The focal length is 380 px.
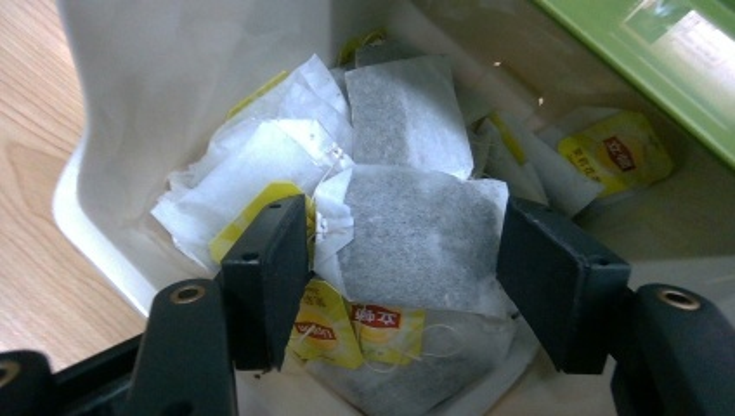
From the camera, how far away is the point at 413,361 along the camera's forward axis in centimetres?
11.1

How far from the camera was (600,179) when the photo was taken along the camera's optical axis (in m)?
0.145

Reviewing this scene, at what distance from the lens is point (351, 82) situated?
5.42 inches

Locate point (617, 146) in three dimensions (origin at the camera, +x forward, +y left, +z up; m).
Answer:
(0.136, -0.091, 0.022)

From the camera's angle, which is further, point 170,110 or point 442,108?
point 442,108

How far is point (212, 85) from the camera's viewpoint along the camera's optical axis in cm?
11.6

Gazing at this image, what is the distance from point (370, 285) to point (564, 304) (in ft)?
0.156

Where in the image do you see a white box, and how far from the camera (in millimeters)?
(104, 104), 91 millimeters

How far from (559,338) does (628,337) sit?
0.012 m

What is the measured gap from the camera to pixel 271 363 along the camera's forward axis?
6.9 centimetres

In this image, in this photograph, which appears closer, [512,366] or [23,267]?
[512,366]

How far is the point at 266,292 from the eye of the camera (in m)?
0.066

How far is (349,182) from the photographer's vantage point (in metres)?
0.109

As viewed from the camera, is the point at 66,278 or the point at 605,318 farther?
the point at 66,278

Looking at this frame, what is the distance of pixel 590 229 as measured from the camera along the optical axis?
0.484 ft

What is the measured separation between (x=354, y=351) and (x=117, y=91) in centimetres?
9.2

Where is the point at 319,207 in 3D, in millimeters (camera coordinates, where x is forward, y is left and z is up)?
(102, 13, 0)

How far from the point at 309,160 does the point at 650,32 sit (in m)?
0.084

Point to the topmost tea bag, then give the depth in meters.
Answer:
(416,229), 0.104 meters
